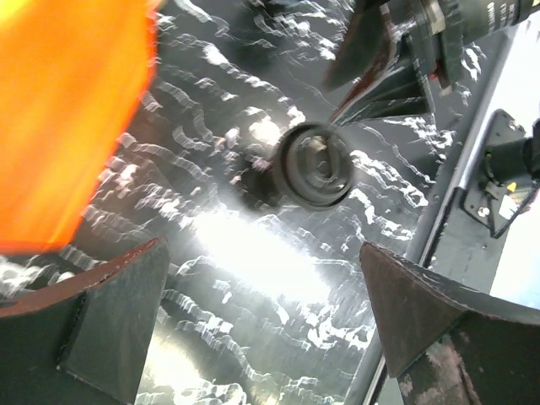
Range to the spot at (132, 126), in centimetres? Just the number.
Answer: 36.4
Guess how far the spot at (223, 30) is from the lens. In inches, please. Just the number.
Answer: 16.2
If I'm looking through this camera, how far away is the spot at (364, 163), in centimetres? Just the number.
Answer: 45.7
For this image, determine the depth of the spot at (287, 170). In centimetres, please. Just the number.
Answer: 30.7
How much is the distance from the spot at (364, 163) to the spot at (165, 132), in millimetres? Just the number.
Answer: 264
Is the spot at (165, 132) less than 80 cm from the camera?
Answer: yes
